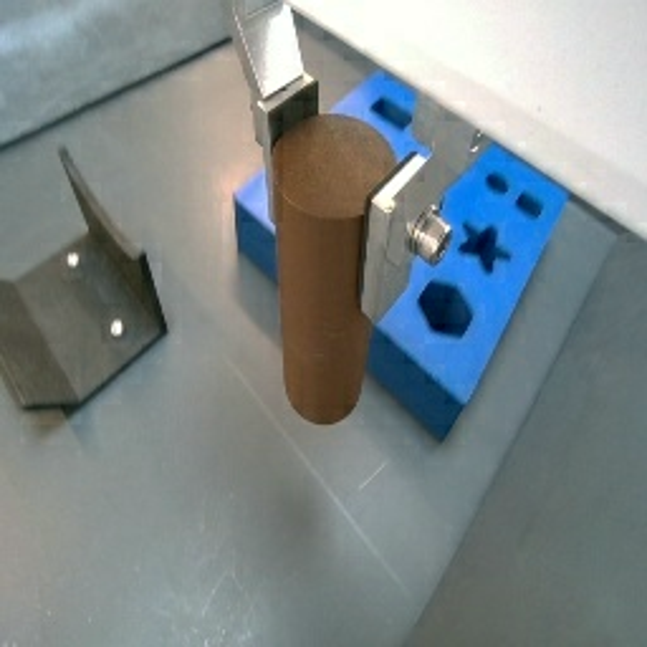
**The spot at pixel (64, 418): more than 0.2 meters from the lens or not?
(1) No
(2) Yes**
2

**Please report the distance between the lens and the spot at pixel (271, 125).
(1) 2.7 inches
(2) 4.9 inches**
2

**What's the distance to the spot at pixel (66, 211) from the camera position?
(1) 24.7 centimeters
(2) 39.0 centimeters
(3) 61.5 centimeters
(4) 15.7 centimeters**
2

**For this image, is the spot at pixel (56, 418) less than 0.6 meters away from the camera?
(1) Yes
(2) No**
1

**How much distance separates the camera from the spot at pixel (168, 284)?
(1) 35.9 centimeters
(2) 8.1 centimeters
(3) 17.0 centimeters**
1

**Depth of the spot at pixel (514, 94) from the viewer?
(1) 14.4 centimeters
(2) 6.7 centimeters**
2

